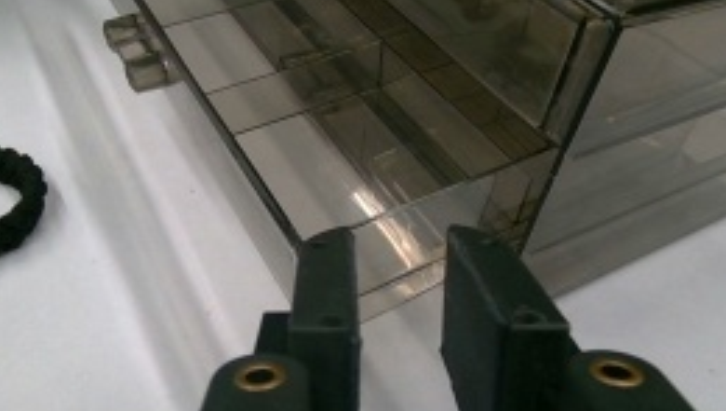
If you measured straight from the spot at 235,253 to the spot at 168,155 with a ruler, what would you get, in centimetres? My estimate is 6 cm.
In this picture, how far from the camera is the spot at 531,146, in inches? Maybe 6 in.
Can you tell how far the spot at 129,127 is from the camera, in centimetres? It's about 24 cm away.
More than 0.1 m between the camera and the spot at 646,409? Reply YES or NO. NO
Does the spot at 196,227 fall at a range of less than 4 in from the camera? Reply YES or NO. NO
